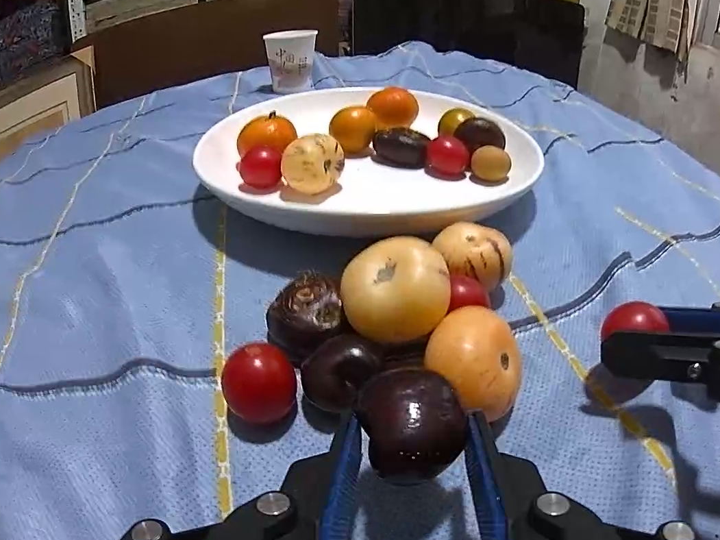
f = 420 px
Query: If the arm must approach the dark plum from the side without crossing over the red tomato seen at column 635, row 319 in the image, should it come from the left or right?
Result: left
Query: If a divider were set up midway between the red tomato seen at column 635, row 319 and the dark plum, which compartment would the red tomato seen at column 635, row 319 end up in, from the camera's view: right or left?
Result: right
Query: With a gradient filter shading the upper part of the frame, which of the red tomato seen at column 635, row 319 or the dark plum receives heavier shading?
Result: the red tomato
